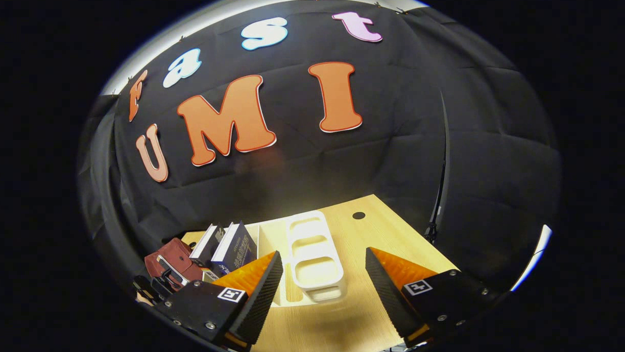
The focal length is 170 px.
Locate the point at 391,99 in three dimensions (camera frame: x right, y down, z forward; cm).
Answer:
(31.1, -34.8, 53.3)

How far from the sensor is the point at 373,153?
0.638 metres

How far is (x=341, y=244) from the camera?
1.652ft

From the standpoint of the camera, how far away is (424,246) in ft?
1.226

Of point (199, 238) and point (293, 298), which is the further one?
point (199, 238)

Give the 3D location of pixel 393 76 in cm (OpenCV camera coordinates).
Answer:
(32.3, -46.0, 48.6)

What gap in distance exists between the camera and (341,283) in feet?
0.852

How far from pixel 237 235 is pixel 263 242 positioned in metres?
0.102

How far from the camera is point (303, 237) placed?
0.367 m

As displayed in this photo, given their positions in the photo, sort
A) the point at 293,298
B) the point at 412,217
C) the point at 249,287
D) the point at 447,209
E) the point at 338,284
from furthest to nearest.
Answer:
the point at 412,217, the point at 447,209, the point at 293,298, the point at 338,284, the point at 249,287

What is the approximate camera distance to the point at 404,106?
1.795ft

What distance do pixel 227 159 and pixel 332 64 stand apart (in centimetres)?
54.5

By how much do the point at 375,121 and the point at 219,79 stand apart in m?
0.613

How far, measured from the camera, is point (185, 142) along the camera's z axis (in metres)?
0.482

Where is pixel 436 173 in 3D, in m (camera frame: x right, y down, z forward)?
(0.643, -0.018, 0.670)

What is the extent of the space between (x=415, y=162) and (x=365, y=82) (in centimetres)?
46.2

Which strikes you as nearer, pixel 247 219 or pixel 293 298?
pixel 293 298

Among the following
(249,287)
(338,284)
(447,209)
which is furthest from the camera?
(447,209)

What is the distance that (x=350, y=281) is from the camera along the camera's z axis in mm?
348

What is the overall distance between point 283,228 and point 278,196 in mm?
254

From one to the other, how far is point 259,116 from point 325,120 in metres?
0.228

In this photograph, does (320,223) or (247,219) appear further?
(247,219)

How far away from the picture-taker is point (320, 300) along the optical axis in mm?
277
